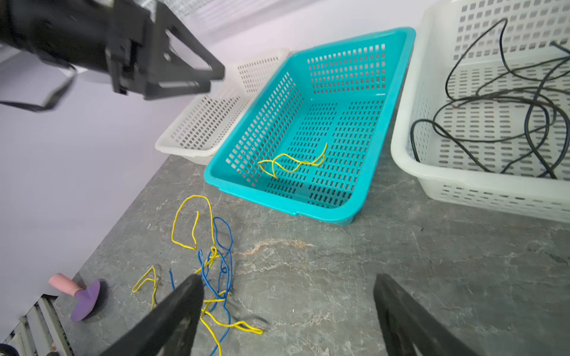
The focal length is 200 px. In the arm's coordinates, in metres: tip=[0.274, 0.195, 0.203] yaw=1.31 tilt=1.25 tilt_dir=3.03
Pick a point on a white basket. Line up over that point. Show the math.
White basket: at (454, 181)
Going straight down, the gripper lands at: (357, 333)
Error right in the picture ≈ 0.120 m
Error up in the picture ≈ 0.081 m
Picture right, in the arm's axes = (cos(yaw), sin(yaw)) = (cos(1.31), sin(1.31)) = (0.258, 0.966)
Picture up, in the arm's axes = (-sin(yaw), cos(yaw)) = (-0.966, 0.258)
Move = error right * picture right + error up * picture up = 0.120 * (0.258, 0.966) + 0.081 * (-0.966, 0.258) = (-0.047, 0.137) m
Target = tip + move = (0.274, 0.195) + (-0.047, 0.137) = (0.227, 0.332) m
Distance to move = sqrt((-0.047)^2 + 0.137^2) = 0.145 m
Already lined up (within 0.02 m)? 0.145 >= 0.02, so no
